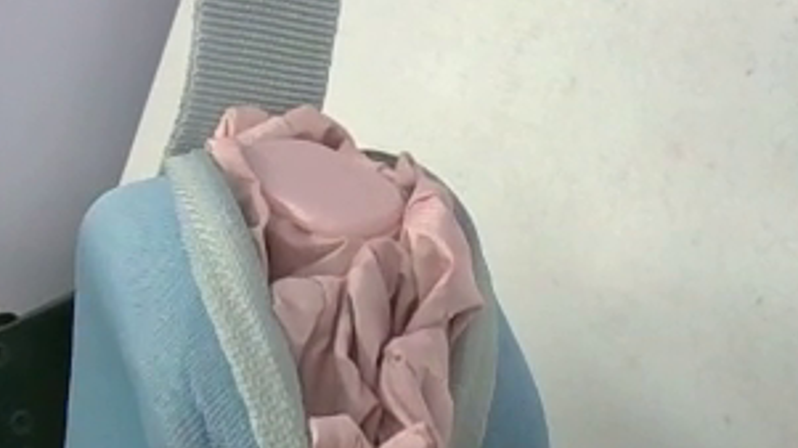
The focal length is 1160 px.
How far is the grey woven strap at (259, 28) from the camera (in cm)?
16.1
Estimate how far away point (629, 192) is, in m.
0.376
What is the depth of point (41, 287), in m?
0.749
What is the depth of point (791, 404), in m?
0.319
